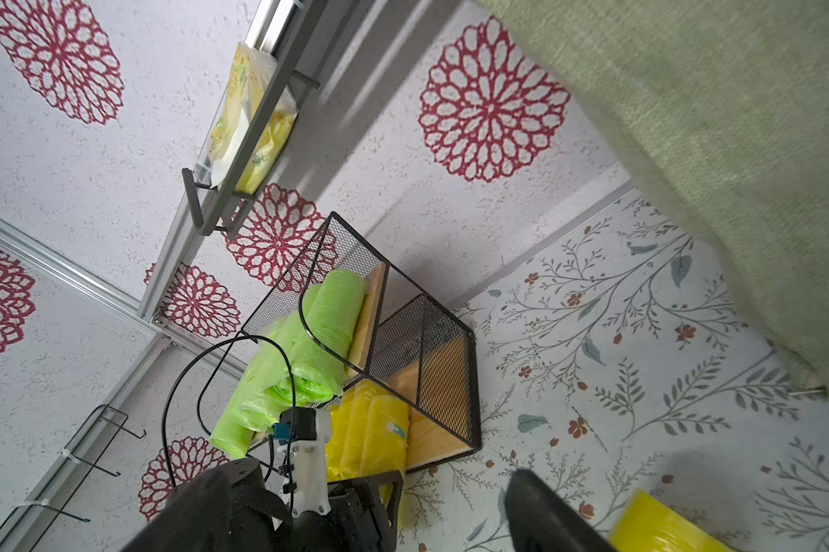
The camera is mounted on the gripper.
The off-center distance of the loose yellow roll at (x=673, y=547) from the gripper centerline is 16 centimeters right.
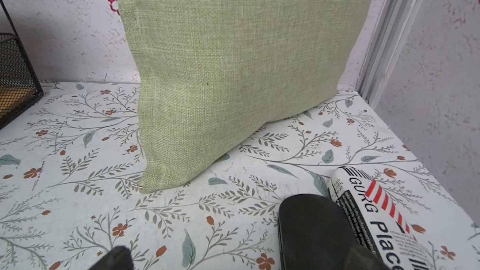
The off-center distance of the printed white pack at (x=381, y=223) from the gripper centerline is 12 centimeters right.
